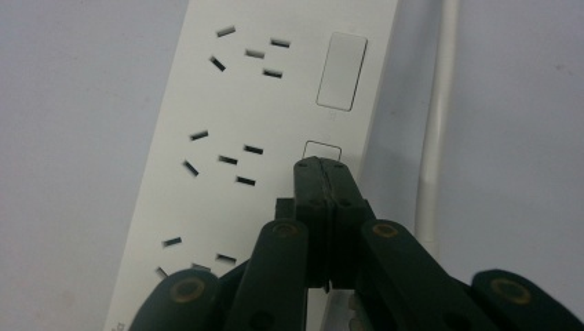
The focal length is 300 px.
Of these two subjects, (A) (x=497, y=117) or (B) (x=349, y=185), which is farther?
(A) (x=497, y=117)

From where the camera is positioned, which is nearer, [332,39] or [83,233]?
[332,39]

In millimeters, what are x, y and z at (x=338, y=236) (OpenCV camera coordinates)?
(12, 18, 74)

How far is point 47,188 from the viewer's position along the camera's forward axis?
0.504 feet

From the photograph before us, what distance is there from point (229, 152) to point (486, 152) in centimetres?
11.2

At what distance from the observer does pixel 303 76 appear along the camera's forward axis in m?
0.119

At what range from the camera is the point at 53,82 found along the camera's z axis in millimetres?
157

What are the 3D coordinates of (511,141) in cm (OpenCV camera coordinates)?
(9.7, -1.0, 13.1)

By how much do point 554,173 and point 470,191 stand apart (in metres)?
0.035

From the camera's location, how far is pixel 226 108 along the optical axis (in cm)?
12.1

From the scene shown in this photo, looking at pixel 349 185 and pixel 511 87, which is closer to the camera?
pixel 349 185

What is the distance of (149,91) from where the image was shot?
0.494ft

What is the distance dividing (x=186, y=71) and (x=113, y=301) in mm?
98

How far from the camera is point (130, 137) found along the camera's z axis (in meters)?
0.150

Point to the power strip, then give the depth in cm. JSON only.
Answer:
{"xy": [267, 131], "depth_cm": 11.9}

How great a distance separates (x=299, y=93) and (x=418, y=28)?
0.225ft

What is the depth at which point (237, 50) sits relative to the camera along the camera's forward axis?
0.399 ft

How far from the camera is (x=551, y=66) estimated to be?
0.131 m
